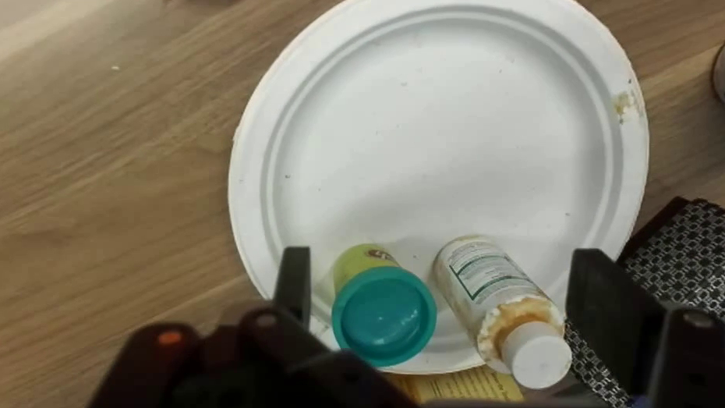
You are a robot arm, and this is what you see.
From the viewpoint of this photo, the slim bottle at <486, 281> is 10.8in away.
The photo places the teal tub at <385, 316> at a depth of 10.8in.
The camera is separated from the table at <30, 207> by 11.3in.
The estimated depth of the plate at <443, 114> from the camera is 11.7in.
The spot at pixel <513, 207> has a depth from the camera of 12.7in.
